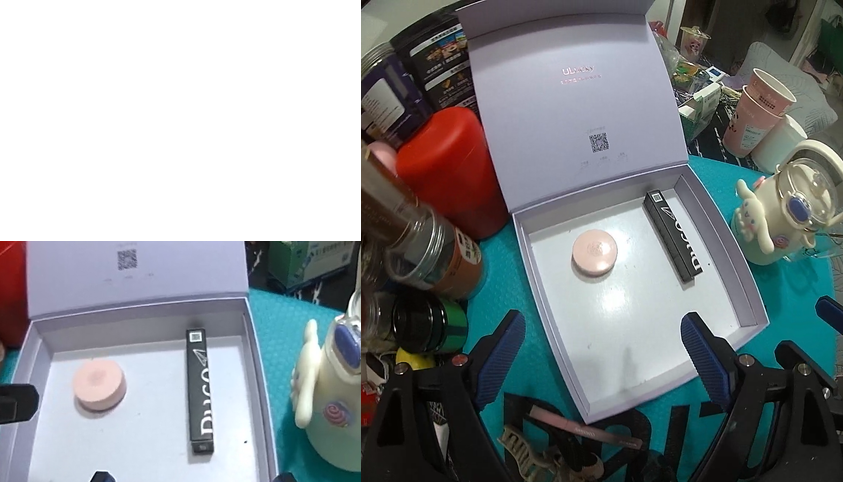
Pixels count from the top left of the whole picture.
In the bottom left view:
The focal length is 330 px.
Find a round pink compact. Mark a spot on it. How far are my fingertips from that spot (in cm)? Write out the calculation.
Where the fingertips would meet: pixel (196, 481), depth ~ 12.9 cm
Round pink compact: pixel (100, 385), depth ~ 29.8 cm
Forward = object depth - fingertip depth = 29.8 - 12.9 = 16.9 cm
Right of the fingertips ~ -8.8 cm
Down from the fingertips ~ -4.1 cm
Total distance = sqrt(forward**2 + right**2 + down**2) = sqrt(16.9**2 + (-8.8)**2 + (-4.1)**2) = 19.5 cm
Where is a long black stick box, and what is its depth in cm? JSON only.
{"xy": [199, 393], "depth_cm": 28.1}
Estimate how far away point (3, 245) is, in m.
0.27
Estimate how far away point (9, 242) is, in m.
0.27
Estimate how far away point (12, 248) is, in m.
0.28
